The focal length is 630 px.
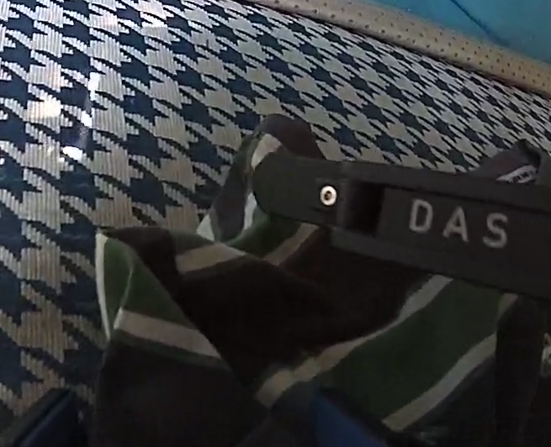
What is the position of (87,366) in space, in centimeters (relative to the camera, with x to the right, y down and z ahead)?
(-5.3, 4.1, 16.9)

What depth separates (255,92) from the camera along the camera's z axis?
27.9 cm

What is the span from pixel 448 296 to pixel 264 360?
0.238 feet

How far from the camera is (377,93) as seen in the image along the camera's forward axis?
12.97 inches

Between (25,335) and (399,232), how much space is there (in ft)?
0.355

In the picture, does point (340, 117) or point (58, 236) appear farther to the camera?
point (340, 117)

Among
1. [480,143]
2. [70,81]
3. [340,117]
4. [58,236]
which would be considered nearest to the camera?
[58,236]

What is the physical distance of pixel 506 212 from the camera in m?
0.105

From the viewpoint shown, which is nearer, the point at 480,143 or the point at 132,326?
the point at 132,326

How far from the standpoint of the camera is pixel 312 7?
357 mm

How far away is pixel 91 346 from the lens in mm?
173

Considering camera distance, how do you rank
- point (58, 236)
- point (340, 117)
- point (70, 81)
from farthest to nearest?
point (340, 117), point (70, 81), point (58, 236)

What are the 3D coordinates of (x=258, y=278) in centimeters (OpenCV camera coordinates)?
(-0.5, 1.6, 18.5)

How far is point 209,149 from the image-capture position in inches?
9.58

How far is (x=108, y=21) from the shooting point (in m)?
0.269

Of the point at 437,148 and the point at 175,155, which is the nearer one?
the point at 175,155

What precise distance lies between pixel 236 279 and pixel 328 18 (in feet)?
0.764

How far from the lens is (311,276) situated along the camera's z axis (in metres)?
0.201

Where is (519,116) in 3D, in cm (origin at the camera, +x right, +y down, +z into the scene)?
(17.0, -7.5, 40.7)

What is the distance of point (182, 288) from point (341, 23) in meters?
0.251

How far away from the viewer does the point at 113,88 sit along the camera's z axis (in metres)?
0.241

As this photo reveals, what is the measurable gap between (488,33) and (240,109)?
279 millimetres

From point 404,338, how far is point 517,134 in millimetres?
237
